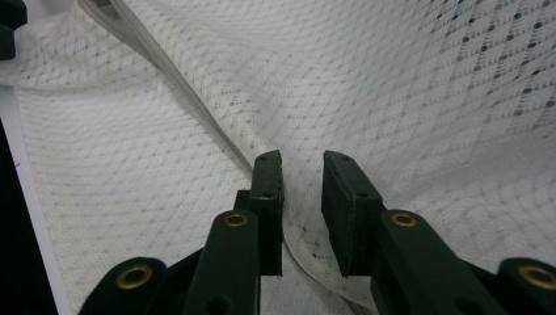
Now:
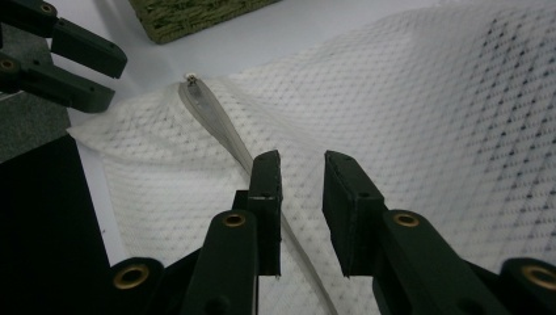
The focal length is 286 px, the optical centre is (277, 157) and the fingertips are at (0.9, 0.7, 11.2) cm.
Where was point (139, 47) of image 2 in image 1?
out of view
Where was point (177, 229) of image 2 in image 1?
[103, 155]
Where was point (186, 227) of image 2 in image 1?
[114, 152]
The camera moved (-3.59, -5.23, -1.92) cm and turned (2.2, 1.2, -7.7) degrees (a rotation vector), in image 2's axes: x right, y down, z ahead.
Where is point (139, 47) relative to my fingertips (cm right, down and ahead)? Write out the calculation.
In image 1: out of view, so can't triangulate
Estimated depth ≈ 24.1 cm
Right of the camera = (x - centre x) · depth / focal length = (139 - 277) · 24.1 / 286 = -11.6 cm
Down from the camera = (y - centre y) · depth / focal length = (47 - 157) · 24.1 / 286 = -9.3 cm
From the fingertips = (right, down, depth) - fingertips = (-11.6, -9.3, 24.1) - (0.9, 0.7, 11.2) = (-12.5, -10.0, 12.9) cm
Between the fingers? no
